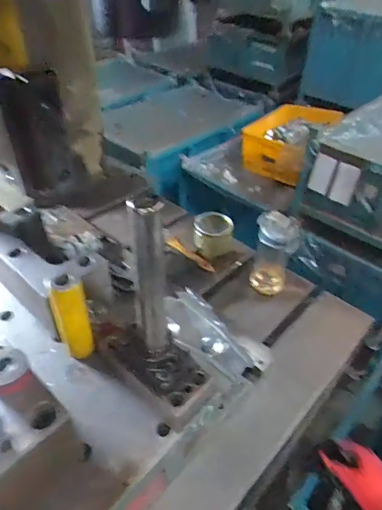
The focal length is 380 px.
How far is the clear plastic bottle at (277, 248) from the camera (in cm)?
81.0
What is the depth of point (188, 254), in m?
0.844
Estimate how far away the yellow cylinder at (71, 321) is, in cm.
52.8
